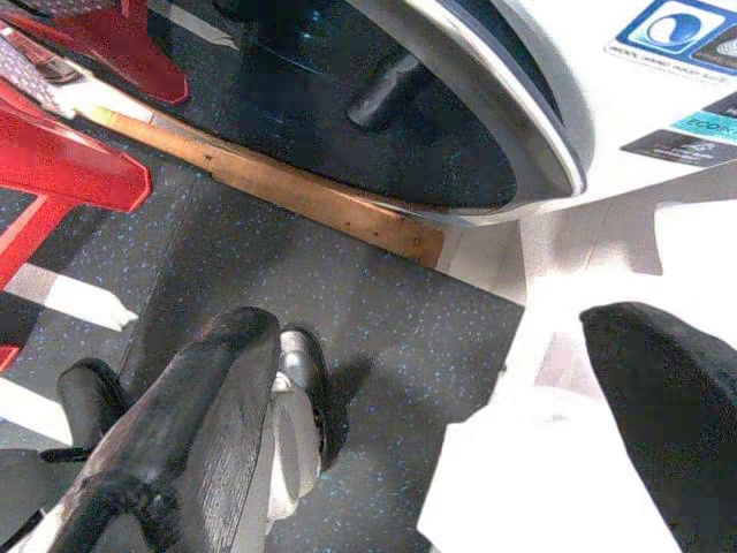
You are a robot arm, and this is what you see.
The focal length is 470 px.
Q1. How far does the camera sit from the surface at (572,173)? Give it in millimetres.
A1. 213 mm

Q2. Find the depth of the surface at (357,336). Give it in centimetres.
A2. 64.2 cm

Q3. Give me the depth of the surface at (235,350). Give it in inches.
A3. 2.9 in

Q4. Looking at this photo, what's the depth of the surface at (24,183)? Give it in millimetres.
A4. 448 mm

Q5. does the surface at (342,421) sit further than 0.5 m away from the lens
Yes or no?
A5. yes

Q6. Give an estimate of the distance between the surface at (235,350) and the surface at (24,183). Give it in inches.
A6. 19.6 in

